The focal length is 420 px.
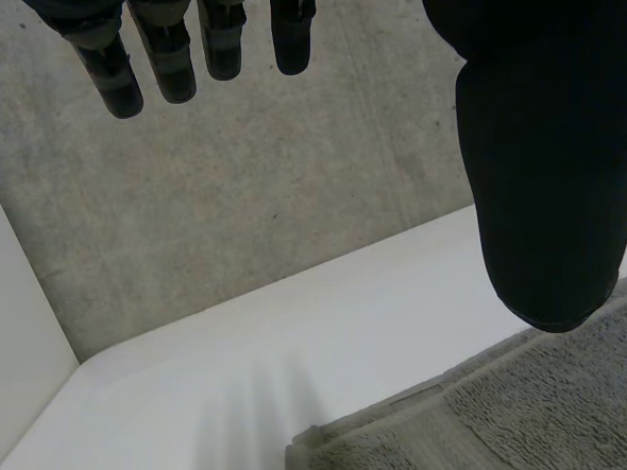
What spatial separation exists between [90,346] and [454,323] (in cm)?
54.0

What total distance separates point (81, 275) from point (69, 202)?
0.110 metres

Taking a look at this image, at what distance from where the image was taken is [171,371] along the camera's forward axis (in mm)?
470

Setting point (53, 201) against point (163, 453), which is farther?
point (53, 201)

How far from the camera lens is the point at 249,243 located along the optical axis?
2.157 ft

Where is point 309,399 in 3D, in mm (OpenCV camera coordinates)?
(-3, 130, 329)

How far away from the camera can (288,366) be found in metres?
0.393

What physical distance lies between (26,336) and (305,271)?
0.389 metres

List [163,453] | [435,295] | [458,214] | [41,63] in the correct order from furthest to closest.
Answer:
[458,214]
[41,63]
[435,295]
[163,453]

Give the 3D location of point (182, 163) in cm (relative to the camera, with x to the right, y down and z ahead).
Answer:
(-19.7, -10.7, 62.1)

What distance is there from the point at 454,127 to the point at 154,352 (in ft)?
1.900

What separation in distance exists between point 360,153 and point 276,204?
15.9cm

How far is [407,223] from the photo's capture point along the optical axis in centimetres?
70.5

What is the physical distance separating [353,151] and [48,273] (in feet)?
1.632

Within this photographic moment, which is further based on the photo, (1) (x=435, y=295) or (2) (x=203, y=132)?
(2) (x=203, y=132)

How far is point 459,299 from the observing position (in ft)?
1.341

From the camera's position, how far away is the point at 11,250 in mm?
552

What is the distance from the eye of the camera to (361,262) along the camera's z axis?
0.620 m

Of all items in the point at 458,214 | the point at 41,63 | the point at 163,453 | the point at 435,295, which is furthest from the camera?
the point at 458,214

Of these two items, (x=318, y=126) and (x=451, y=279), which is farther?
(x=318, y=126)

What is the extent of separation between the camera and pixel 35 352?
0.521 meters

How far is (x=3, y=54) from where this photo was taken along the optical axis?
555 mm

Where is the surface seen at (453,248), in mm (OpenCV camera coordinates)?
(183, 18, 548)
